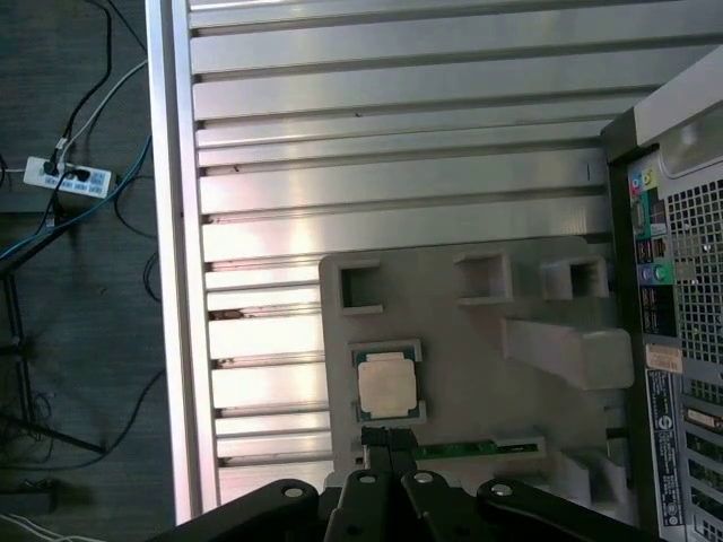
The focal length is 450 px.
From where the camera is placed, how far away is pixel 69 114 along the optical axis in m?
1.22

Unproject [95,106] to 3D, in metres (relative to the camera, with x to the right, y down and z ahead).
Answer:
(-0.731, -0.467, 1.214)

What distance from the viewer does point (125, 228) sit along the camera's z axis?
1198mm

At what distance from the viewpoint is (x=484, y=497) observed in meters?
0.10

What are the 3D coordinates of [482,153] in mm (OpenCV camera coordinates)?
(100, -102, 368)

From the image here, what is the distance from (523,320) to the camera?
1.073ft

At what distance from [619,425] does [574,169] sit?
0.21 metres

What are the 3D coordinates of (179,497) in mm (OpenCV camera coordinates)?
(-147, 178, 356)

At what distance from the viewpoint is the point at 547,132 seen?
0.37 m

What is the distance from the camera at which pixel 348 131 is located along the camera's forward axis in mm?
369

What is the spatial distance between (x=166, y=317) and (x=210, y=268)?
53 mm

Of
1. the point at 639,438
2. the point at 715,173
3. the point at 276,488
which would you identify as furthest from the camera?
the point at 639,438

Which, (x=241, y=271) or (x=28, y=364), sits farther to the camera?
(x=28, y=364)

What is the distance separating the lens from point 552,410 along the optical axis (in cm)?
35.2

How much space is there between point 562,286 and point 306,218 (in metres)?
0.20

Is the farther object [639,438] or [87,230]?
[87,230]

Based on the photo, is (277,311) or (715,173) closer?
(715,173)

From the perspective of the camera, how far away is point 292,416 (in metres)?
0.36

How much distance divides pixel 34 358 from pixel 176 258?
112.9 cm

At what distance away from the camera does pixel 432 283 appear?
0.36 meters

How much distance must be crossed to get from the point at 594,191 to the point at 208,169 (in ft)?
1.05

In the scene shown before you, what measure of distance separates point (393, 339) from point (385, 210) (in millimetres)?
104

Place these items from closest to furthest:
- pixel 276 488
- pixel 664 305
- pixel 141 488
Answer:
pixel 276 488 < pixel 664 305 < pixel 141 488
